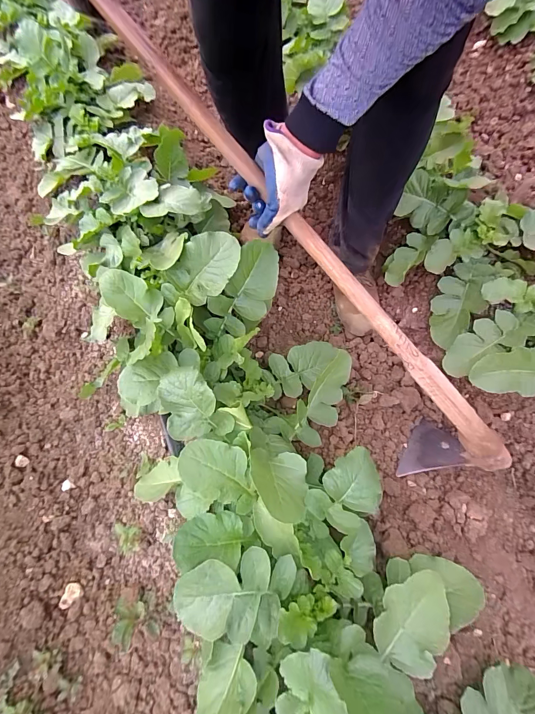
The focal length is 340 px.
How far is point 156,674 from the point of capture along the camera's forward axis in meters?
0.619

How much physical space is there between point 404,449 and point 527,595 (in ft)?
0.999

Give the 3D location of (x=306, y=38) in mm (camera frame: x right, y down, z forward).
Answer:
(111, -899, 903)

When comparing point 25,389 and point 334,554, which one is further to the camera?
point 25,389

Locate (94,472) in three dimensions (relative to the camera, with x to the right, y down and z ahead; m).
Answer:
(-0.373, 0.247, 0.762)

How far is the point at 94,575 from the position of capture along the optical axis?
0.694 metres

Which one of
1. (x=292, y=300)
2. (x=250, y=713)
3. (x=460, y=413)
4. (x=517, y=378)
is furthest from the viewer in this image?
(x=292, y=300)

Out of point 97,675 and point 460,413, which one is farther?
point 97,675

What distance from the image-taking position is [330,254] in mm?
488

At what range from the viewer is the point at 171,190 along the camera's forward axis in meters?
0.674

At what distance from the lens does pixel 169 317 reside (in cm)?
62.9

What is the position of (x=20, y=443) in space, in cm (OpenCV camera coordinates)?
(-54.0, 18.5, 77.1)

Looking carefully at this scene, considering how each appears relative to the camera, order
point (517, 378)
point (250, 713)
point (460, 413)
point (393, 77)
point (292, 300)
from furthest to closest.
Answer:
point (292, 300) → point (517, 378) → point (460, 413) → point (250, 713) → point (393, 77)

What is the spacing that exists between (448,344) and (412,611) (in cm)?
47.2

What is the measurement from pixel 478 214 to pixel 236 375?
617 millimetres

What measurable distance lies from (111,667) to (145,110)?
131.9 centimetres

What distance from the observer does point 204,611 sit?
44.6cm

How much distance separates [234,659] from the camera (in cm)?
47.0

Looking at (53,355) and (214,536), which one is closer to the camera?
(214,536)

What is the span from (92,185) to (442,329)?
85.7 cm

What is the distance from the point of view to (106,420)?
80.5 centimetres

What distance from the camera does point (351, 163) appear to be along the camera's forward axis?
1.906ft

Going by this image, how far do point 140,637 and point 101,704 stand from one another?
0.347 feet
